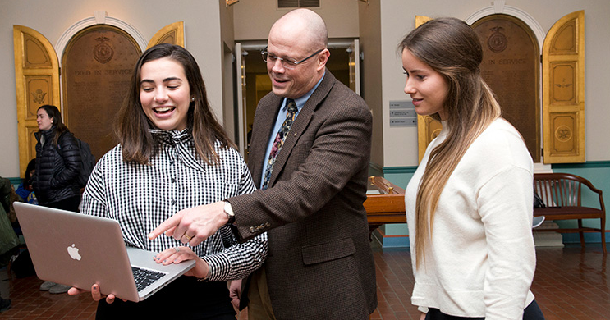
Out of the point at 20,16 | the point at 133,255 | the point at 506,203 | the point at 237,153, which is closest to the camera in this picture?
the point at 506,203

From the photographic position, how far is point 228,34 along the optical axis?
8498 millimetres

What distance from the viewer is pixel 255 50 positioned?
10696mm

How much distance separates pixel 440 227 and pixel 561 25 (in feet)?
21.2

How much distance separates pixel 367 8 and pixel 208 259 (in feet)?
24.4

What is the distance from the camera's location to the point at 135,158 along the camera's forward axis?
1710 millimetres

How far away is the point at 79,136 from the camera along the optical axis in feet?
22.7

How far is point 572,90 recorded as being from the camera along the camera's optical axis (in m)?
7.00

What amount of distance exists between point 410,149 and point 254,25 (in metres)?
4.18

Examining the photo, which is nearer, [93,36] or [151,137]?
[151,137]

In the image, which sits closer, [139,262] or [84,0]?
[139,262]

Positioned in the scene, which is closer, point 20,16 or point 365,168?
point 365,168

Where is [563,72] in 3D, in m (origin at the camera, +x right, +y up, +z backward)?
(3.41, 1.15, -6.97)

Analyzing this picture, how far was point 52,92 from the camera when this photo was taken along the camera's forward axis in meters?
6.75

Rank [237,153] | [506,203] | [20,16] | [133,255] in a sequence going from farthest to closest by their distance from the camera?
[20,16]
[237,153]
[133,255]
[506,203]

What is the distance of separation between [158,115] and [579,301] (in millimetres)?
4427

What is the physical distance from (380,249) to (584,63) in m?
3.64

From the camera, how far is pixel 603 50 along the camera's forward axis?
7.05m

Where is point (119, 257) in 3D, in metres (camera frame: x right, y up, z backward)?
(-0.46, -0.24, -1.29)

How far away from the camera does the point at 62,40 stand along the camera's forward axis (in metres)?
6.80

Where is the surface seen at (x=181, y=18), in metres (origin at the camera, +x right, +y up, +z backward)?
(-1.67, 1.90, -7.03)

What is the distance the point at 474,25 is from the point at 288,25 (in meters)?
5.74

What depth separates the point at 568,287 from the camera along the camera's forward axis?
17.0 feet
